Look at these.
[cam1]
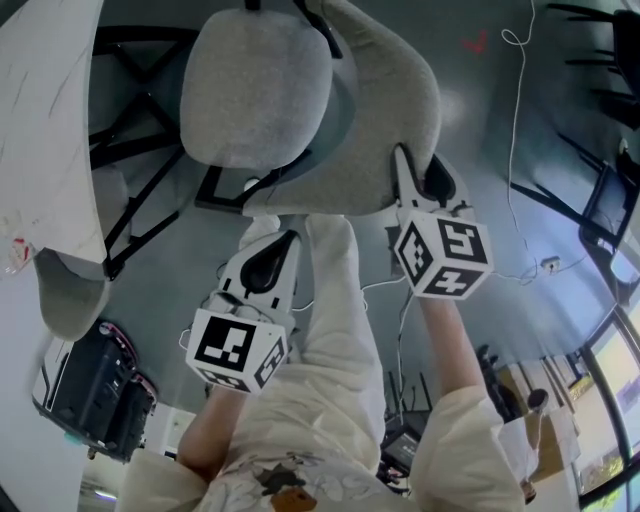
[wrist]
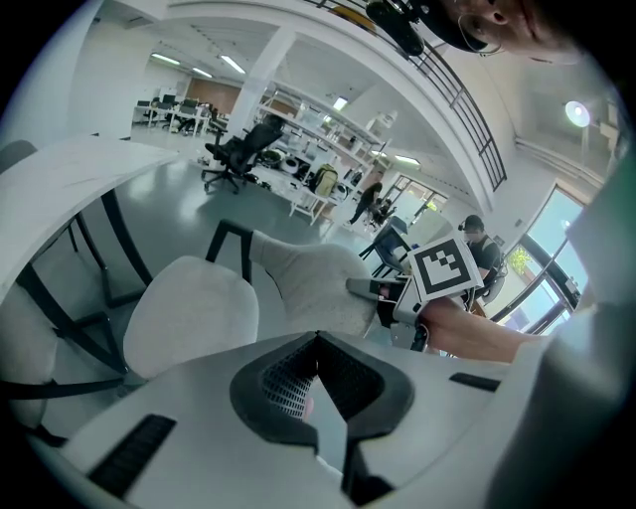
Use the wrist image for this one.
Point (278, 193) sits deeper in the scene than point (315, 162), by 0.60 metres.
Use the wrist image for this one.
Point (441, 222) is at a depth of 3.36 metres.
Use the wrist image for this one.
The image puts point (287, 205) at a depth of 2.31 metres.
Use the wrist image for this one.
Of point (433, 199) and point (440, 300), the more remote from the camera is point (433, 199).
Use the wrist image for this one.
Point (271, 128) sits 1.25 metres from the camera.
